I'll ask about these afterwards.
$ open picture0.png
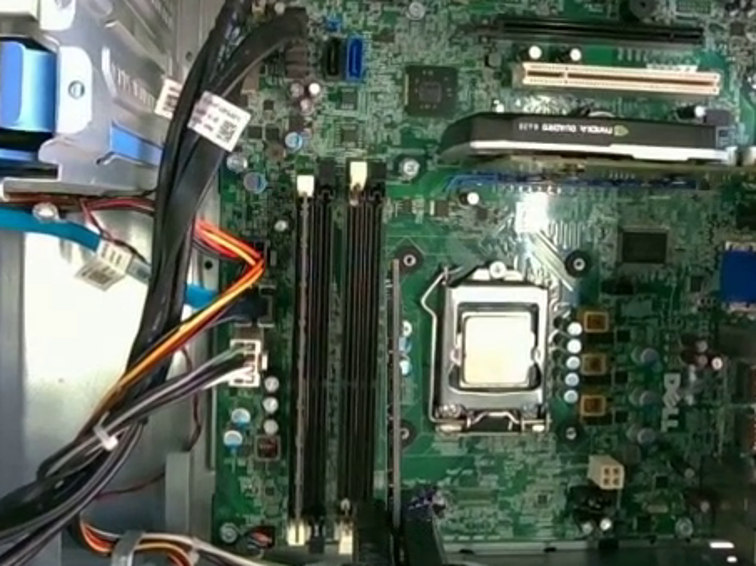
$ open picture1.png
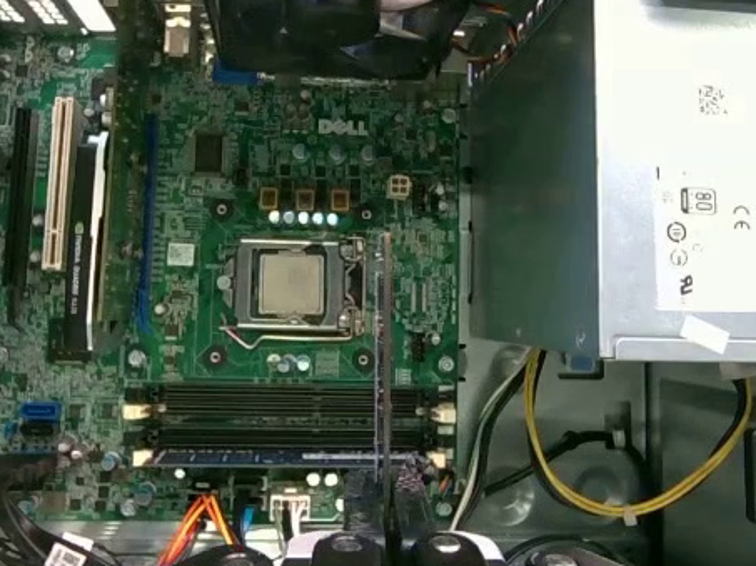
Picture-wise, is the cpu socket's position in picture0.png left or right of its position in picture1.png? right
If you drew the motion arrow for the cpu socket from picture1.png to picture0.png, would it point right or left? right
